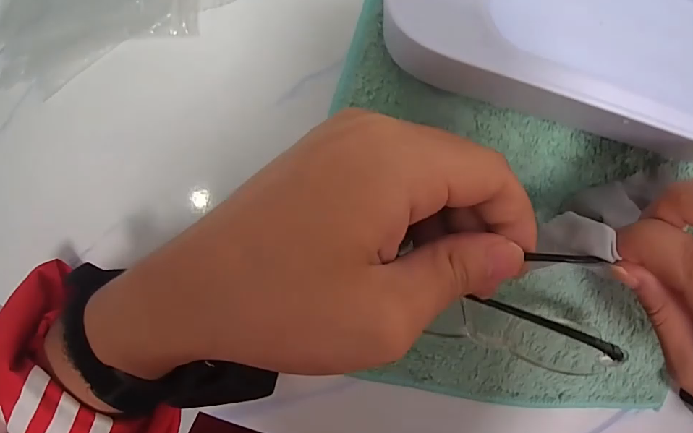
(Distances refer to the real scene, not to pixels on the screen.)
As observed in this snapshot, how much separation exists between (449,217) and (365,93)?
0.088 metres

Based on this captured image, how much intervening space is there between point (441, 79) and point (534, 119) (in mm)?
55

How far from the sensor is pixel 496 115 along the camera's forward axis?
0.214m

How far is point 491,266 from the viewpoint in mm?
148

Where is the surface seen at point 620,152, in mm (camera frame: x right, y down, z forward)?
(148, -34, 208)

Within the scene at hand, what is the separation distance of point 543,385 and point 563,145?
139mm

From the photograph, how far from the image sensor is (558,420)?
0.752 feet

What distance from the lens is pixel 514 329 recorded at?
22.6 cm

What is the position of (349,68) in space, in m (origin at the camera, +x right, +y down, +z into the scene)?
(0.000, -0.075, 0.220)

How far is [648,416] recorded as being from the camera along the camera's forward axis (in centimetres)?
22.4

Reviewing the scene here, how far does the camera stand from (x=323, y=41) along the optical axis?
22.1 centimetres

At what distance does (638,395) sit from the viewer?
0.725 ft

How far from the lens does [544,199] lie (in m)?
0.215

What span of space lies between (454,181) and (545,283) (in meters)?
0.125

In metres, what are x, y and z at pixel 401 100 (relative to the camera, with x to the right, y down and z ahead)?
(0.027, -0.059, 0.219)

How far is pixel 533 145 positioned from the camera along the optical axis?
0.702 feet
